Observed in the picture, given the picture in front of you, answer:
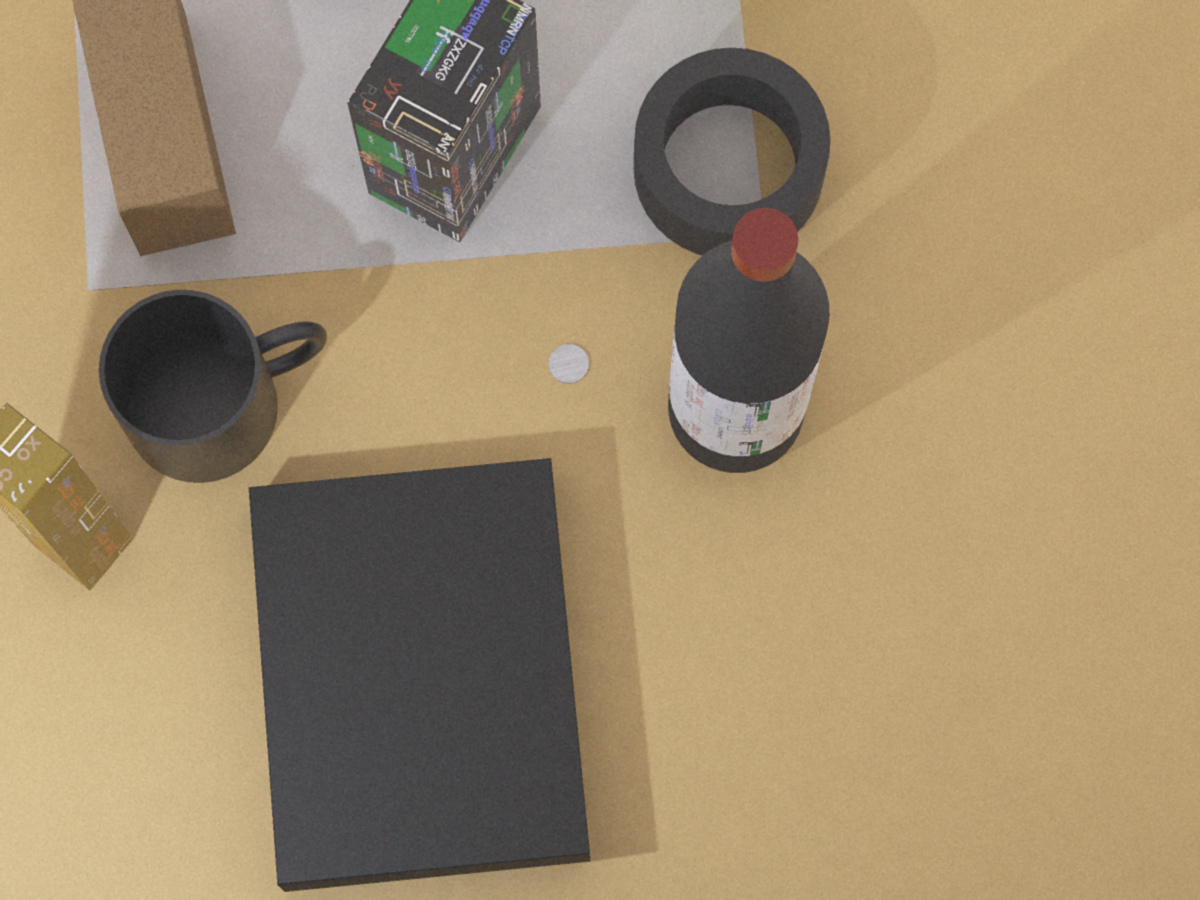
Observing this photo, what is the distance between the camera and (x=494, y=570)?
1584mm

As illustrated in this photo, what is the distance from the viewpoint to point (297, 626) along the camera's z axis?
1.577 meters

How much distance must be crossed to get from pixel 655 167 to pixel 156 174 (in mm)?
271

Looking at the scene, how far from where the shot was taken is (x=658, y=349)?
5.427 ft

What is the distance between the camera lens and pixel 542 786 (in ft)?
5.106

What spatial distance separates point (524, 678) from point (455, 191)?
26.3 centimetres

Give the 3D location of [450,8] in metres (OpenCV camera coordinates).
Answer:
(-0.078, -0.230, 1.544)

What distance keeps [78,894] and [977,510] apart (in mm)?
529

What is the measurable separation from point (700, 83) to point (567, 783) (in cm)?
39.4

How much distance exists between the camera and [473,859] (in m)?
1.547

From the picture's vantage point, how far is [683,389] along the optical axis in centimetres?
153.5

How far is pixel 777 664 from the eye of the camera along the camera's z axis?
161.1cm

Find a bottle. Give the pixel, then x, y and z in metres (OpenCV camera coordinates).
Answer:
(746, 346), at (0.071, -0.050, 1.433)

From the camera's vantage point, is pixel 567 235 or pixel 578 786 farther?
pixel 567 235

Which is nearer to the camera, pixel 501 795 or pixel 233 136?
pixel 501 795

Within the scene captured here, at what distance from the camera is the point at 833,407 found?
1646mm

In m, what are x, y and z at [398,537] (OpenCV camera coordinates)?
(-0.108, 0.047, 1.588)
